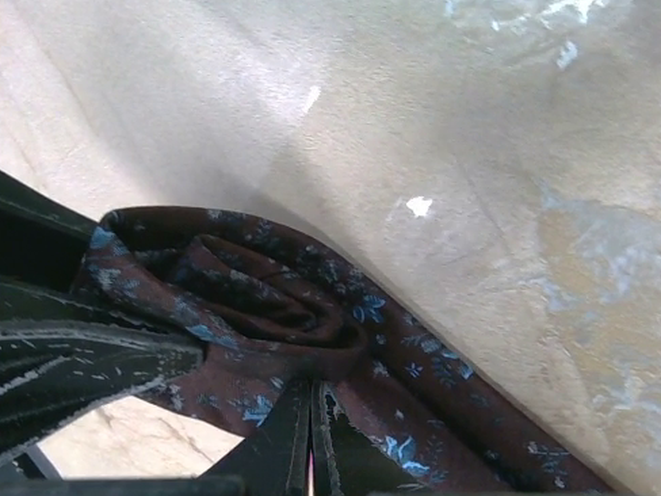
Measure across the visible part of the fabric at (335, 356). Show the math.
Physical size ≈ 12.3 cm
Endpoints: (82, 267), (542, 429)
Size in the image = √((542 - 82)² + (429 - 267)²) = 488 px
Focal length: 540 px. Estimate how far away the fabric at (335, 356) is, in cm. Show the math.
Depth = focal length × physical size / size in the image = 540 × 12.3 / 488 = 13.6 cm
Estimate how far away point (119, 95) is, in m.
0.189
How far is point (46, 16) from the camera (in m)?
0.196
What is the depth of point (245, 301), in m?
0.140
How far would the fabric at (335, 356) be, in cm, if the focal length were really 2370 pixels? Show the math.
Depth = focal length × physical size / size in the image = 2370 × 12.3 / 488 = 59.7 cm
